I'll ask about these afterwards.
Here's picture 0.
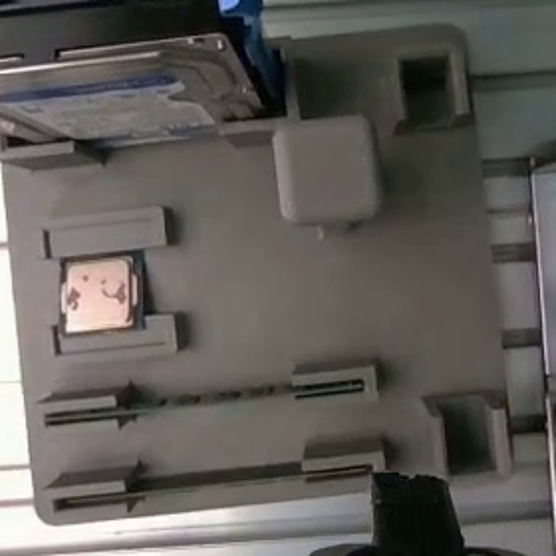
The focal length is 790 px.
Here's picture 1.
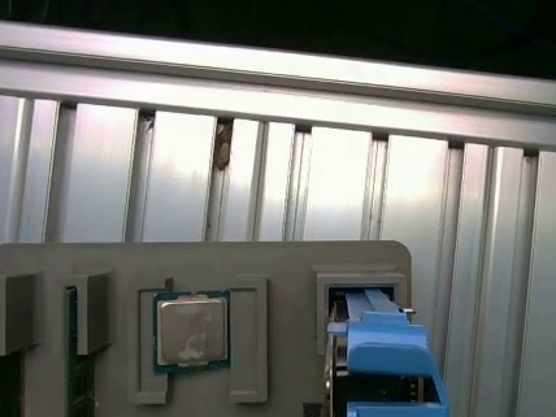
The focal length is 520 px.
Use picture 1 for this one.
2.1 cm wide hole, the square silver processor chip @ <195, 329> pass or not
no
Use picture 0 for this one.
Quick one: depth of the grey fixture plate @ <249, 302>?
35.5 cm from the camera.
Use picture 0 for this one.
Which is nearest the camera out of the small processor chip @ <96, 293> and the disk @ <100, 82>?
It looks like the disk is nearer.
